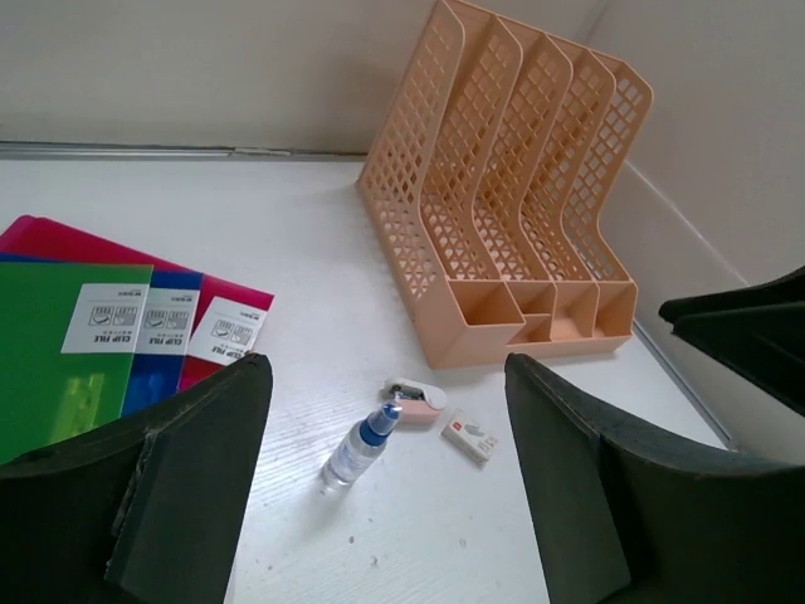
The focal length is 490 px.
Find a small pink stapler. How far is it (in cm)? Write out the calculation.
Pixel: (423, 402)
Edge pixels: (382, 394), (442, 410)
Span in pixels = sqrt((442 - 382)^2 + (410 - 394)^2) = 62 px
Physical span ≈ 6.6 cm
Distance = focal length * physical span / span in pixels = 490 * 6.6 / 62 = 52.2 cm
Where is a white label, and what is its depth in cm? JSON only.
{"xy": [107, 313], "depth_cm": 40.2}
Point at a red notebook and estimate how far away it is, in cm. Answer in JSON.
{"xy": [43, 238], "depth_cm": 45.1}
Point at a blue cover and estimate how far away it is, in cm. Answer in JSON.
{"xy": [155, 376], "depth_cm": 39.6}
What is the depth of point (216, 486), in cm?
10.8
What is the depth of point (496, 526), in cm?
47.8
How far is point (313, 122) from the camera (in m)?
0.712
